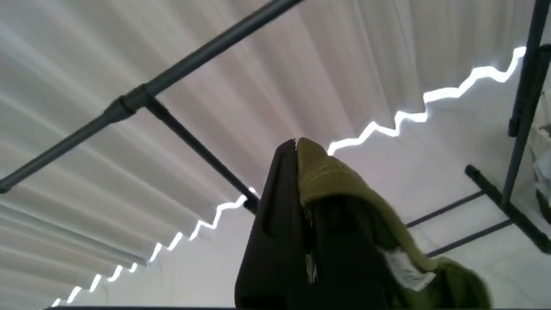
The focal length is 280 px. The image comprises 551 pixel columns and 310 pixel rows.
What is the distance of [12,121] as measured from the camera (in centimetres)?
107.1

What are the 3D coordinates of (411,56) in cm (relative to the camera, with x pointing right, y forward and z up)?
(61.3, 125.9, 44.9)

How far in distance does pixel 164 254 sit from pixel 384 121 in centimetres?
159.3

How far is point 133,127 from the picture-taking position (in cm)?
122.0

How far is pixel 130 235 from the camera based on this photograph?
1670mm

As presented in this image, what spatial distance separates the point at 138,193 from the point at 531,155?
1651mm

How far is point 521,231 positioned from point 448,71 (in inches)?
31.82

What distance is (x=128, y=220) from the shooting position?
1588 mm

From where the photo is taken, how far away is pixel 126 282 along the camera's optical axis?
181.4cm

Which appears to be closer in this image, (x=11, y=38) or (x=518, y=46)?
(x=11, y=38)

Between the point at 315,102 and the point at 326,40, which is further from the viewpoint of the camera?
the point at 315,102

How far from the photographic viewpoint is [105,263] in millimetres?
1768

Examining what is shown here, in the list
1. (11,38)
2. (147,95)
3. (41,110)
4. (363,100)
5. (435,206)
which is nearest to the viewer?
(147,95)

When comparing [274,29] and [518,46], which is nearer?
[274,29]

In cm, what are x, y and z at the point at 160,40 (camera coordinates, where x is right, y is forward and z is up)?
(-42.2, 100.0, 41.9)

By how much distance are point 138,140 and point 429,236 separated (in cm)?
134.7

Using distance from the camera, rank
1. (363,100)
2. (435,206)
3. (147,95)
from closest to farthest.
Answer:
1. (147,95)
2. (435,206)
3. (363,100)

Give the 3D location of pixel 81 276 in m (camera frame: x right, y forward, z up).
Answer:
(-1.280, 1.786, -0.796)

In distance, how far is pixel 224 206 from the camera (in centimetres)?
177.0

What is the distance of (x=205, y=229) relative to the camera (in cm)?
176.4

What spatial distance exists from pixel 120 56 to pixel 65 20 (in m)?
0.181

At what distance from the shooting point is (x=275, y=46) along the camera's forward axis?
1122 mm

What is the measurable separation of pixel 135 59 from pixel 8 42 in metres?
0.377
